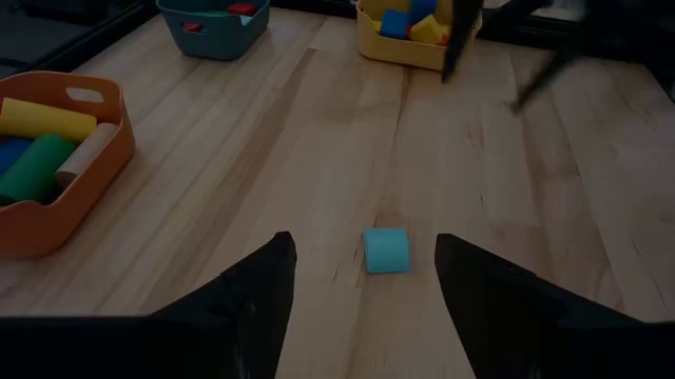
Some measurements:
In top-left-origin pixel coordinates, would checking whether the y of the small light blue block at <385, 240> exceeds the y of the small yellow block at <427, 32> return true?
1) no 2) yes
2
In a depth image where larger numbers mean farther from the camera, which would have the smaller value, the small yellow block at <427, 32> or the small light blue block at <385, 240>?
1) the small yellow block 2) the small light blue block
2
